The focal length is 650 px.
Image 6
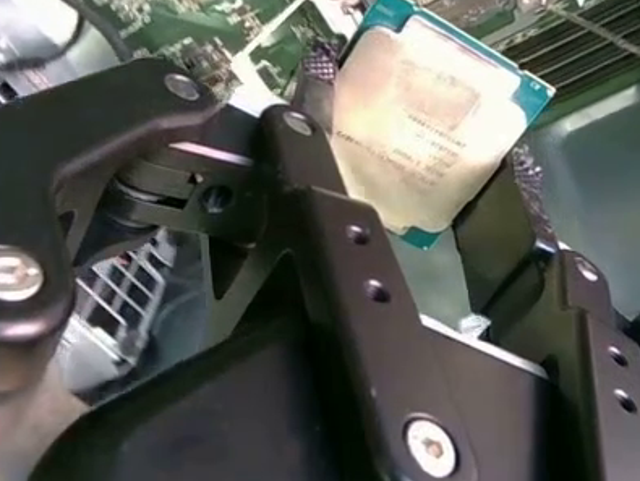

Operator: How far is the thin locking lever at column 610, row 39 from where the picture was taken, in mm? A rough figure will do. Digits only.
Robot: 277
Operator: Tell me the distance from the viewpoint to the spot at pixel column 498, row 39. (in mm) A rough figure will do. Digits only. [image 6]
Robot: 281
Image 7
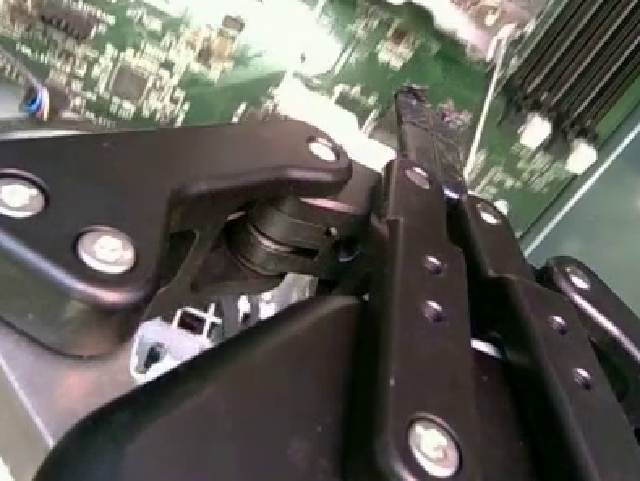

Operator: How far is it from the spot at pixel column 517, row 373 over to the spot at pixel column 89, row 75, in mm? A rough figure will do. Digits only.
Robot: 194
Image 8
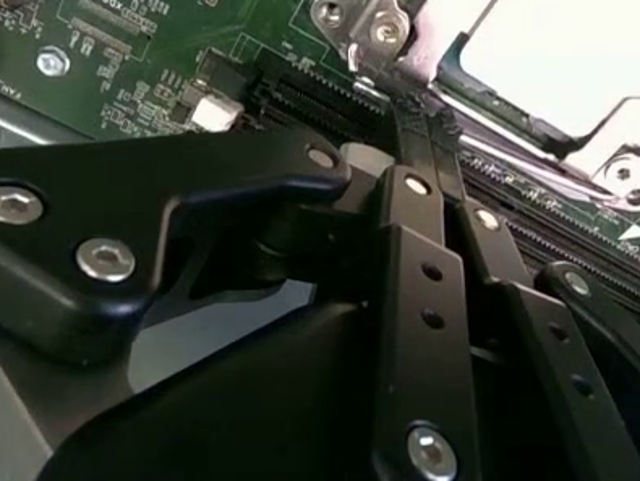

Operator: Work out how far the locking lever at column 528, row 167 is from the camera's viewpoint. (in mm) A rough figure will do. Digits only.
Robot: 161
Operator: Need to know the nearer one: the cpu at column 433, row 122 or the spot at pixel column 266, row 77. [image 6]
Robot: cpu at column 433, row 122
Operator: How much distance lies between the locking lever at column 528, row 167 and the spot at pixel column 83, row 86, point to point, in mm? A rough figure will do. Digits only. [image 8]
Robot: 114
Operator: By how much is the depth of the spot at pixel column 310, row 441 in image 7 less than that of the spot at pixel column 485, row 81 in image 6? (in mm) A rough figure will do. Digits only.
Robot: 67
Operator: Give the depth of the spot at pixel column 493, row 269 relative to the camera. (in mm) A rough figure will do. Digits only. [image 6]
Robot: 136
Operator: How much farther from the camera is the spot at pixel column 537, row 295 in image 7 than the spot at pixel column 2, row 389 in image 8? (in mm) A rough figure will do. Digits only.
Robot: 31
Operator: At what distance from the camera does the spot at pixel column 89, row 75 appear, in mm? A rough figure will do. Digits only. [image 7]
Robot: 230
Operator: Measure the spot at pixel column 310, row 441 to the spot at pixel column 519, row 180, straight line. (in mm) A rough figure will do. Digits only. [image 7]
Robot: 199
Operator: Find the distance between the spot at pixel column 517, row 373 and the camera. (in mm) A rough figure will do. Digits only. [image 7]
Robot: 90
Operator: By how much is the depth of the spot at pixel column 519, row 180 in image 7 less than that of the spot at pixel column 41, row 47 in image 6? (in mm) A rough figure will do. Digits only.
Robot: 75
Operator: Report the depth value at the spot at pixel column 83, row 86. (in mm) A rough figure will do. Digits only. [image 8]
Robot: 162
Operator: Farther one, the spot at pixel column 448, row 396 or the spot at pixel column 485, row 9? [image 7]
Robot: spot at pixel column 485, row 9
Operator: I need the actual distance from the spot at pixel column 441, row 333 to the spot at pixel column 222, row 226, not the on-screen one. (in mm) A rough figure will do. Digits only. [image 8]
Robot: 37
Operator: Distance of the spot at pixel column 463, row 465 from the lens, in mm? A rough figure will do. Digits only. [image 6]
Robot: 64
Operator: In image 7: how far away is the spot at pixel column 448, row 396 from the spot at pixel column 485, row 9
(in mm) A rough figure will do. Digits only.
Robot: 164
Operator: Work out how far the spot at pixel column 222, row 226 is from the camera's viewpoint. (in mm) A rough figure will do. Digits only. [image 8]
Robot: 98
